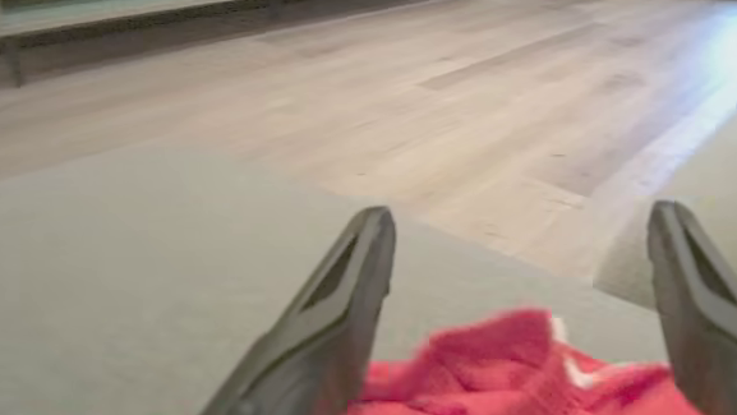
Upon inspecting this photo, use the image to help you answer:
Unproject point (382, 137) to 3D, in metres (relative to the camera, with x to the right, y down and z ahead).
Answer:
(0.035, -0.168, 1.535)

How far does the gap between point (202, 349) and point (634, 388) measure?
0.211 m

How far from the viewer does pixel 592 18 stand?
259.7 centimetres

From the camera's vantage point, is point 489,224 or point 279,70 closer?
point 489,224

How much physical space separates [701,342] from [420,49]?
7.223ft

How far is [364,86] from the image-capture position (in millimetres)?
1859

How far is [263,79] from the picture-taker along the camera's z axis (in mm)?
1936

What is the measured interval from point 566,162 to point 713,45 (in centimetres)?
134.7

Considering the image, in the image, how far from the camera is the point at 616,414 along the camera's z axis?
0.234 metres

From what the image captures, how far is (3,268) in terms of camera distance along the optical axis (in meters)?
0.430

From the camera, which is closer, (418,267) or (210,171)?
(418,267)

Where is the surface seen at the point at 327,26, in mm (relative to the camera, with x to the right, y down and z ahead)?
(-152, -698, 2483)

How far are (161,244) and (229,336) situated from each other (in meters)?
0.122

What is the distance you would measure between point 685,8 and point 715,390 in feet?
10.713

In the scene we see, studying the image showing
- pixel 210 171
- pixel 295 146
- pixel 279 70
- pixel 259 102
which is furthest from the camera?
pixel 279 70

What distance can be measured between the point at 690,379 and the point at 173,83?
1950mm

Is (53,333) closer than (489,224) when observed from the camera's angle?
Yes

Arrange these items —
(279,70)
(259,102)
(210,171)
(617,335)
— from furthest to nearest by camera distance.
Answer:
(279,70) → (259,102) → (210,171) → (617,335)

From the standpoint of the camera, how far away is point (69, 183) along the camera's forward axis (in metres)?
0.559

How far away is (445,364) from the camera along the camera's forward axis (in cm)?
27.9

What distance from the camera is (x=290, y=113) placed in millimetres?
1689

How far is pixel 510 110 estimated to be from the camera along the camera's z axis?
5.467 feet

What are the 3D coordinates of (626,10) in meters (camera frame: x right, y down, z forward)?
(1.193, -0.926, 2.742)
